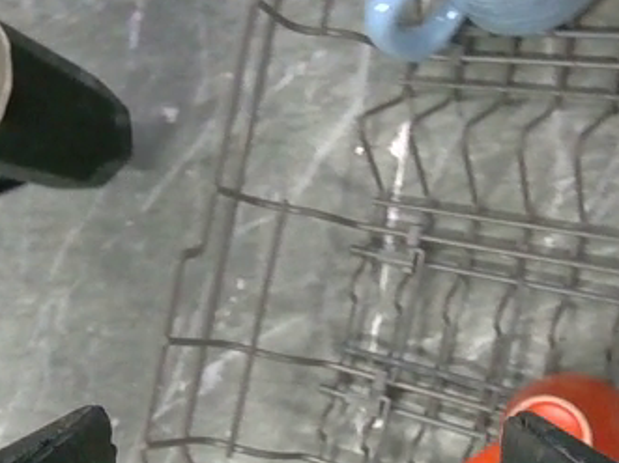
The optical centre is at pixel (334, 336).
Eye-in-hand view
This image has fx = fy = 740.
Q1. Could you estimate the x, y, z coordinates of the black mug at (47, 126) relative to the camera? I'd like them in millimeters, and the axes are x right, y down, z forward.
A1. (-166, -122, 424)

